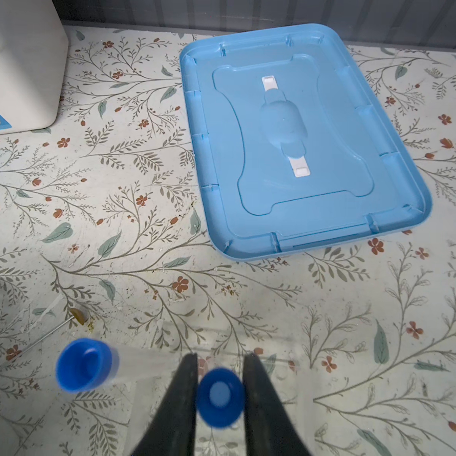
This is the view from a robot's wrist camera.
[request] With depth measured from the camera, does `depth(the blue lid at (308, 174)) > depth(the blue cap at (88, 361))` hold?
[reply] Yes
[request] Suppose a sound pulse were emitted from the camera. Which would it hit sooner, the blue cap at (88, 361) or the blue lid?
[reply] The blue cap
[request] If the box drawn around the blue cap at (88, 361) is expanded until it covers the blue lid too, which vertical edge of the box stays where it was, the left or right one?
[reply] Left
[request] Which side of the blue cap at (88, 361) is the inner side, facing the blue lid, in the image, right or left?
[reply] Right
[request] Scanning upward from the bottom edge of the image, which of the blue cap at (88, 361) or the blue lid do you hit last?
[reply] The blue lid
